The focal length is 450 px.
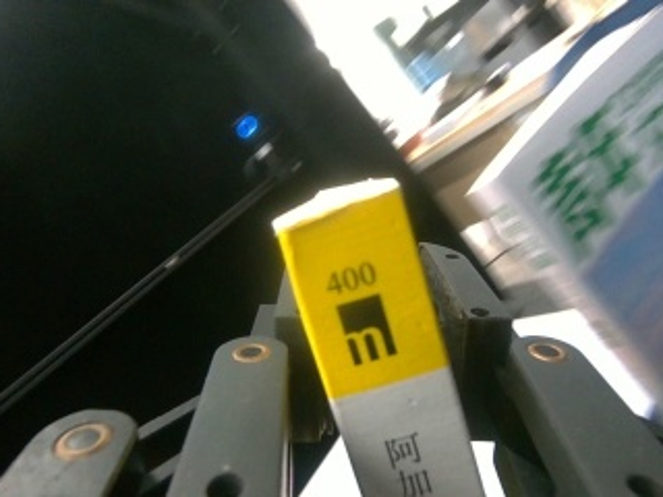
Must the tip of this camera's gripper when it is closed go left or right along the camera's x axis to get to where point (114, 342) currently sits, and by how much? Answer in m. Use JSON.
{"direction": "left", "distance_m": 0.590}

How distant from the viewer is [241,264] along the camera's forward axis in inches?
58.05

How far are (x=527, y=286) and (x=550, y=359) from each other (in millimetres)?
1986

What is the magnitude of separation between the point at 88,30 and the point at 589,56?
1.592m

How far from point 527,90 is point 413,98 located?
3.263m

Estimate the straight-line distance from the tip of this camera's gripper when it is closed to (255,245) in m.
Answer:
1.436

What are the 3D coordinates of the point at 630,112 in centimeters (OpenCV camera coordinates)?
(18.3, -8.3, 27.4)

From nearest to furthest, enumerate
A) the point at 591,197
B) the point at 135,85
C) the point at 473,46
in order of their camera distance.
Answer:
the point at 591,197, the point at 135,85, the point at 473,46

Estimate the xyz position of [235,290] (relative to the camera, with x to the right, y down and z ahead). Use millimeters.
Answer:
(-306, 135, 1432)

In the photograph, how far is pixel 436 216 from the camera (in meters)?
1.627

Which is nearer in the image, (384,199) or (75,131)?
(384,199)

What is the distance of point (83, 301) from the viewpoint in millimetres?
1199

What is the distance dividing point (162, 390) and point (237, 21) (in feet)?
4.051

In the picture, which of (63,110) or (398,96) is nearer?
(63,110)

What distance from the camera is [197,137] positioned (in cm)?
153.9

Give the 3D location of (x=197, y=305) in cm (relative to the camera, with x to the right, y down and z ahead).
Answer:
(-40.2, 17.1, 135.5)

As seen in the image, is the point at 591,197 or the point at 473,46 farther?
the point at 473,46

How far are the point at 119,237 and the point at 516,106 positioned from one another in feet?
4.401

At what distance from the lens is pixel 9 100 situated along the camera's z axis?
1.257m

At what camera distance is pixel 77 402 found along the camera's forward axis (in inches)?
43.90

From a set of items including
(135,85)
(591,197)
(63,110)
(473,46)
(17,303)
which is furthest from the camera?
(473,46)

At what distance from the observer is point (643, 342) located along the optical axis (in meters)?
0.249

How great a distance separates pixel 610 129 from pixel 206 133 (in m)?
1.461

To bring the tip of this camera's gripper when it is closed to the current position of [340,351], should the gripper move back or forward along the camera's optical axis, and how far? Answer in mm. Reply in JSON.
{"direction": "back", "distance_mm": 46}

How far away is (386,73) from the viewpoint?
14.661 feet

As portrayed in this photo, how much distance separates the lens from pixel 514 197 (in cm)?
23.9

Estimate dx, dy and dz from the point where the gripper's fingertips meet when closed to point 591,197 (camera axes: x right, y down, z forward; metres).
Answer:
(0.140, -0.036, 0.144)
